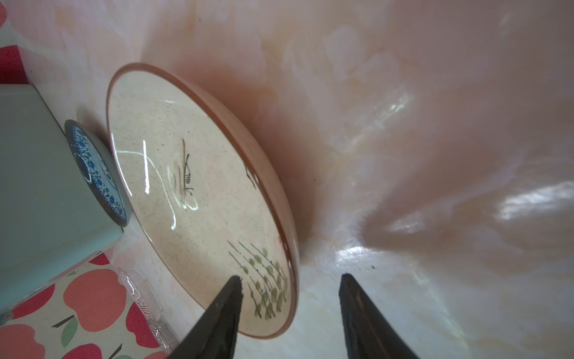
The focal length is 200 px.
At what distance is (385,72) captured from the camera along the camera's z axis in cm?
7.2

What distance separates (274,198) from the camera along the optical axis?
7.9 centimetres

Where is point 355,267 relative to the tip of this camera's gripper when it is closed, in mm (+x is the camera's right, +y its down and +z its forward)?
(37, -1, 15)

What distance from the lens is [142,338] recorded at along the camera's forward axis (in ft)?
2.317

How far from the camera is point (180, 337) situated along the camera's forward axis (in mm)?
466

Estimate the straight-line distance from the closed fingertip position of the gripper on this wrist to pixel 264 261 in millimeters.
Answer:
53

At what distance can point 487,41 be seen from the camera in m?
0.057

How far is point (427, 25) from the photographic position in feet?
0.204

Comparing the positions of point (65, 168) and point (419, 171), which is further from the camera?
point (65, 168)

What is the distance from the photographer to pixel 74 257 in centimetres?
33.8

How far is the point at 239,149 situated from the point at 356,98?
0.050m

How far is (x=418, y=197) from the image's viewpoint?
81mm

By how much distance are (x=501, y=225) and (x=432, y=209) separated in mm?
20

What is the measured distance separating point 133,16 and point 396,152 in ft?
0.620

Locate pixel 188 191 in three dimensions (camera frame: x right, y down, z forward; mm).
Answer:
(-88, 16, 173)

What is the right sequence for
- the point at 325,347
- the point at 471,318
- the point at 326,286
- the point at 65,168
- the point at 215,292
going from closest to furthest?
the point at 471,318
the point at 326,286
the point at 325,347
the point at 215,292
the point at 65,168

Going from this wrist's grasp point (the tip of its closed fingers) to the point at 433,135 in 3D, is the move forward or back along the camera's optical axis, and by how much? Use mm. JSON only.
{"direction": "back", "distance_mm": 23}

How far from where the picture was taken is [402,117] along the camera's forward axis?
74 millimetres

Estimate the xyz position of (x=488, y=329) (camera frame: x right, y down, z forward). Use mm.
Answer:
(82, 62, 83)

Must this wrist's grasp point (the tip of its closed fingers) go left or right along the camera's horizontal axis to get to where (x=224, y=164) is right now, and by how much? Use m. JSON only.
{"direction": "left", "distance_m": 0.042}

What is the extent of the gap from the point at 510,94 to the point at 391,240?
0.064 metres

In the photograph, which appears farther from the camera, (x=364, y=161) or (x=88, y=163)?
(x=88, y=163)

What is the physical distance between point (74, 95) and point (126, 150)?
20.5 centimetres

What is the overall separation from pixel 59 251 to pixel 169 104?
0.387m

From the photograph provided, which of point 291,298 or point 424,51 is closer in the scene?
point 424,51

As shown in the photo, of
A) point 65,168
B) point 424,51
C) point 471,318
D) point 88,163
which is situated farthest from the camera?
point 65,168

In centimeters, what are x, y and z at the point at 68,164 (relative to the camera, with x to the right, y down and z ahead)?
(-40.5, -1.1, 36.6)
